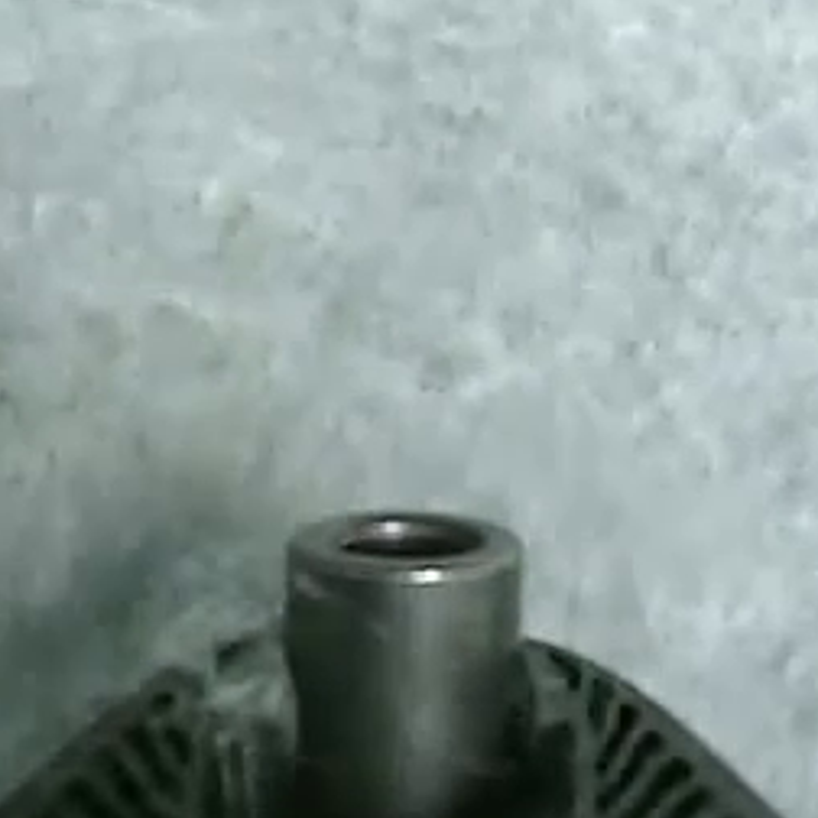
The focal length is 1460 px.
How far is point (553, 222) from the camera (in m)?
0.225
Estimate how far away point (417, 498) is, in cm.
18.8
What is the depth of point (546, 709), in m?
0.116
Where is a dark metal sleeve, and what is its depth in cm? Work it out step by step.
Pixel: (404, 602)
Endpoints: (293, 761), (508, 761)
Apparent size = 508 - 293 = 215 px
Actual size: about 1.7 cm
Depth = focal length * actual size / apparent size = 1460 * 1.7 / 215 = 11.5 cm
